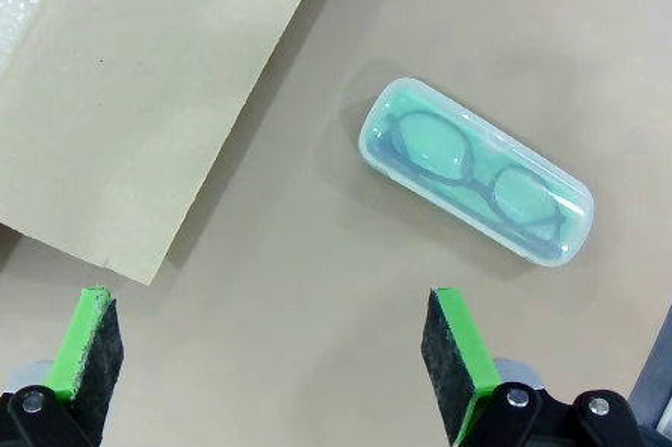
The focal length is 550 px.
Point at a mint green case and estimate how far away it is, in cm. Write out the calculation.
Pixel: (435, 147)
Opposite edges: (455, 213), (504, 131)
Size in the image = sqrt((504 - 455)**2 + (213 - 131)**2) = 96 px
Actual size ~ 6.0 cm
Distance from the camera = focal length * actual size / size in the image = 550 * 6.0 / 96 = 34.4 cm
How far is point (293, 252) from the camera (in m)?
0.342
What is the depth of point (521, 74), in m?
0.360
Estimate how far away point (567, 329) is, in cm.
34.3
